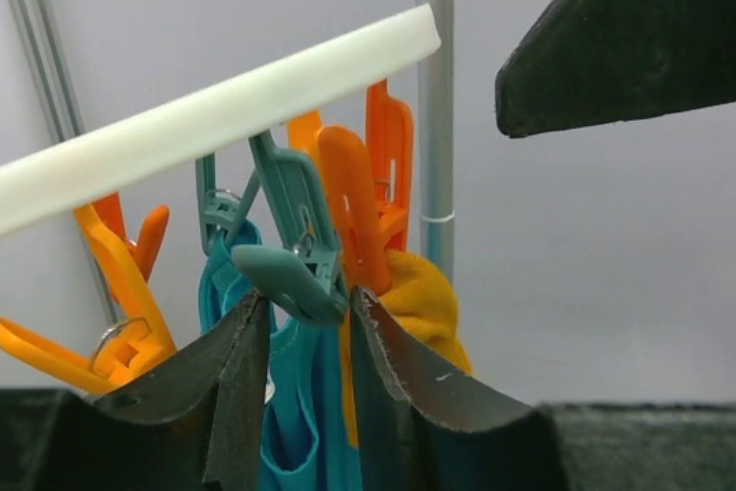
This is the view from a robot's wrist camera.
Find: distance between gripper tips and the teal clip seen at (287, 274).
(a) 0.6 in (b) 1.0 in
b

